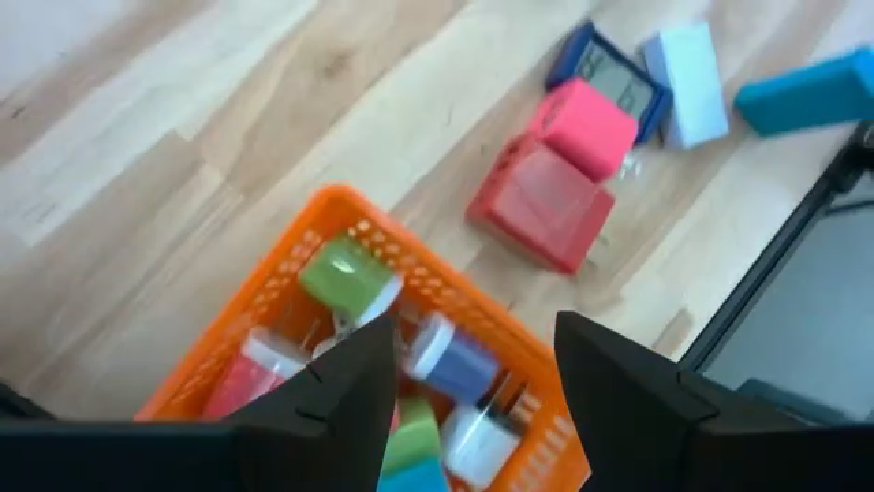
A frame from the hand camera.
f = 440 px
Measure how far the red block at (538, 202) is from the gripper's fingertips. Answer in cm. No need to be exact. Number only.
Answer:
10
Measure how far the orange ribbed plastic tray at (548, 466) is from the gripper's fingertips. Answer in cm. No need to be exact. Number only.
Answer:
12
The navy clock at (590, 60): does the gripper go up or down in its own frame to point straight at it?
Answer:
up
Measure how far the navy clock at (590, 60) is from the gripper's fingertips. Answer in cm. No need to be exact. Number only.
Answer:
17
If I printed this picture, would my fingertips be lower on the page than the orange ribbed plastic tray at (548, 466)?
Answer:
no
